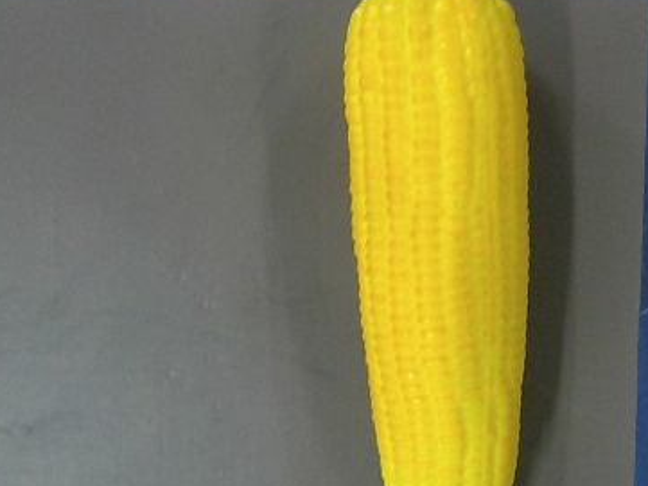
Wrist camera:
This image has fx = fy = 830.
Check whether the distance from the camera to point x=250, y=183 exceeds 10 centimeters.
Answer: yes
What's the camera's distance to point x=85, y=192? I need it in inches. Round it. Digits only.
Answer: 11
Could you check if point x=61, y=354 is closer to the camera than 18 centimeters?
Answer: no
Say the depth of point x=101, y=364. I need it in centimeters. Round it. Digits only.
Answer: 27
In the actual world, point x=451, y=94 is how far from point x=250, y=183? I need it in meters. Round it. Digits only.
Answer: 0.08
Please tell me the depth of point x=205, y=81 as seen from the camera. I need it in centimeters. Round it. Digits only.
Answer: 26
